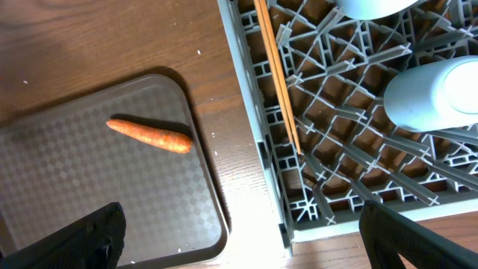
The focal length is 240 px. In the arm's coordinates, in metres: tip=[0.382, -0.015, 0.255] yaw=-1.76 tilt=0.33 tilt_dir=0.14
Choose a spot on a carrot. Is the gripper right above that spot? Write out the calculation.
Carrot: at (169, 140)
Where the gripper would land: (254, 148)
Gap right in the image: about -0.125 m
Gap up in the image: about -0.007 m, ignoring height (the point only appears above the landing spot because of the viewpoint)
Image right, in the arm's axes = (cos(yaw), sin(yaw)) = (cos(-1.76), sin(-1.76)) = (-0.188, -0.982)
Image up, in the arm's axes = (-sin(yaw), cos(yaw)) = (0.982, -0.188)
Move = gap right * image right + gap up * image up = -0.125 * (-0.188, -0.982) + (-0.007) * (0.982, -0.188) = (0.017, 0.124) m
Target = tip + move = (0.382, -0.015) + (0.017, 0.124) = (0.399, 0.109) m
Length of the move = sqrt(0.017^2 + 0.124^2) = 0.125 m
Lined up (within 0.02 m)? 0.125 >= 0.02, so no
